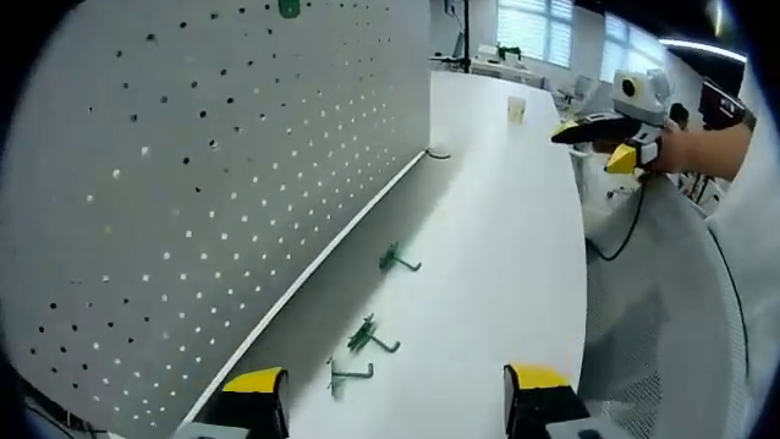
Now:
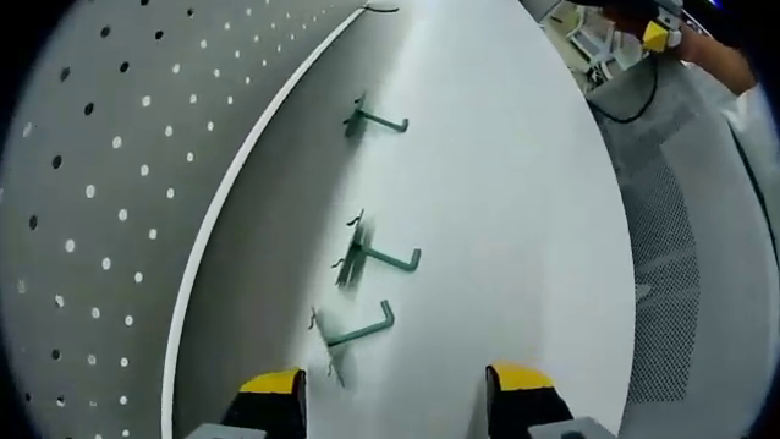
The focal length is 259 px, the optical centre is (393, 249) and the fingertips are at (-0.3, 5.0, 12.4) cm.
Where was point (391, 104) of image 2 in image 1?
[416, 249]
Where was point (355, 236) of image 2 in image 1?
[364, 325]
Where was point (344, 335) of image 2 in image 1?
[342, 372]
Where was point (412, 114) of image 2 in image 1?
[431, 256]
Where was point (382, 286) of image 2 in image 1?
[373, 357]
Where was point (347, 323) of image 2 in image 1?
[346, 367]
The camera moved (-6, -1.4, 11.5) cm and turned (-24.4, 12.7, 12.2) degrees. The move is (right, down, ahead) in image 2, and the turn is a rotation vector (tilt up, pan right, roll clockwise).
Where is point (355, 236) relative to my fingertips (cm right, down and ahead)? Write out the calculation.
Same point in image 1: (364, 325)
Lens distortion: small
Corrected for the turn = (364, 325) rotated by (24.4, -12.7, -12.2) degrees = (311, 224)
Shift in x = 311 − 355 = -44 px
Pixels from centre = 311 − 393 = -82 px
Depth = (focal length × move right − pixels from centre × move ahead) / shift = (259 × (-6) − (-82) × 11.5) / (-44) = (-1554 − (-943)) / (-44) = -611 / (-44) = 13.9 cm
Right of the camera = (x − centre x) × depth / focal length = (355 − 393) × 13.9 / 259 = -2.0 cm
Down from the camera = (y − centre y) × depth / focal length = (236 − 249) × 13.9 / 259 = -0.7 cm
From the fingertips = (right, down, depth) − fingertips = (-2.0, -0.7, 13.9) − (-0.3, 5.0, 12.4) = (-1.7, -5.7, 1.5) cm
Between the fingers? no
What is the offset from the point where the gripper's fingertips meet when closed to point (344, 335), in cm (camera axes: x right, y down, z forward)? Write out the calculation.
Same point in image 1: (342, 372)
Lens distortion: too large to triangulate
Depth by eye ≈ 13.4 cm
Right of the camera ≈ -2.7 cm
Down from the camera ≈ 4.7 cm
From the fingertips = (right, down, depth) − fingertips = (-2.7, 4.7, 13.4) − (-0.3, 5.0, 12.4) = (-2.4, -0.3, 1.0) cm
Between the fingers? maybe
